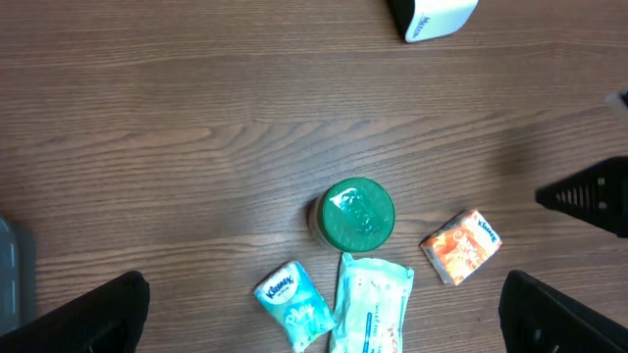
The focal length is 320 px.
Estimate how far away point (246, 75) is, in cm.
37.4
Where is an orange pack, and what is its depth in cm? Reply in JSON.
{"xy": [465, 243], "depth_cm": 34.6}
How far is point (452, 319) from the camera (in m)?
0.353
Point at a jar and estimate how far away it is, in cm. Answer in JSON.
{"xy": [351, 214], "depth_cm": 27.0}
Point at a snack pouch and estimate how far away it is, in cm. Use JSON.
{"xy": [376, 280], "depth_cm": 32.4}
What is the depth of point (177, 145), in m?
0.346
